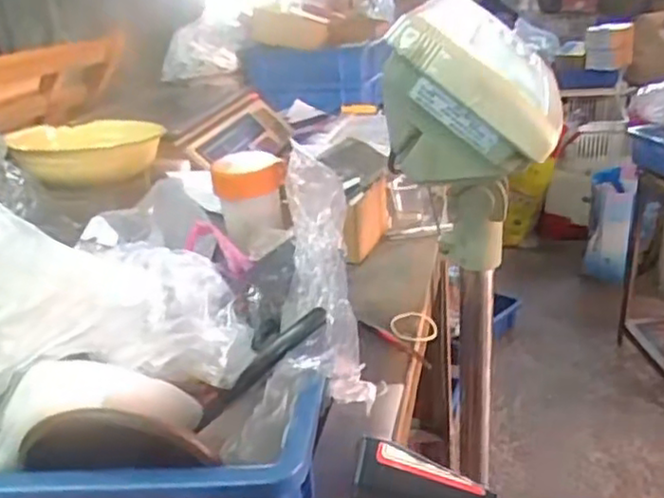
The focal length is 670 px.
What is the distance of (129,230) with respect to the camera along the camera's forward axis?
702 mm

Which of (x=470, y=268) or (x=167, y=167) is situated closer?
(x=470, y=268)

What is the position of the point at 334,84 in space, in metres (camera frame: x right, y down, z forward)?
(0.006, -0.332, 1.395)

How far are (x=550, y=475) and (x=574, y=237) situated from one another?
113.5 centimetres

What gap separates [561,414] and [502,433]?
158 millimetres

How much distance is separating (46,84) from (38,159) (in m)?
0.35

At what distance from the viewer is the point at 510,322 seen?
1727mm

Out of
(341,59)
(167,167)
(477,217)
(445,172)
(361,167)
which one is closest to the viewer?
(445,172)

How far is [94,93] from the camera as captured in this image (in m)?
1.19

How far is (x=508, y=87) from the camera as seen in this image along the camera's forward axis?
52.5 centimetres

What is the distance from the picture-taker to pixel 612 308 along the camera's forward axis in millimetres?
1785

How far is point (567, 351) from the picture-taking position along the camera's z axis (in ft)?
5.44

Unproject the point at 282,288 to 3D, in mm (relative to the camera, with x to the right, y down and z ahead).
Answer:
(-42, 34, 573)

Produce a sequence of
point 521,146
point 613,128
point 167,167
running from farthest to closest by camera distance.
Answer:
point 613,128
point 167,167
point 521,146

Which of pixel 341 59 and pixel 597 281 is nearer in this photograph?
pixel 341 59

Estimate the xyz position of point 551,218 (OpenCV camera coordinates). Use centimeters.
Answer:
(72.5, -10.0, 220.2)

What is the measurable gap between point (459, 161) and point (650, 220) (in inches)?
59.02

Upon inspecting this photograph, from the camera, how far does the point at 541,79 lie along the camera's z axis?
0.65 metres

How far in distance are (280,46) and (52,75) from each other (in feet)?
1.57

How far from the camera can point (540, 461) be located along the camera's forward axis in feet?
4.36

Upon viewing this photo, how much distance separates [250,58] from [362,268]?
31.60 inches

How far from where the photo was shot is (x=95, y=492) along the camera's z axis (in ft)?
1.21

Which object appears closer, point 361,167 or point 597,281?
point 361,167
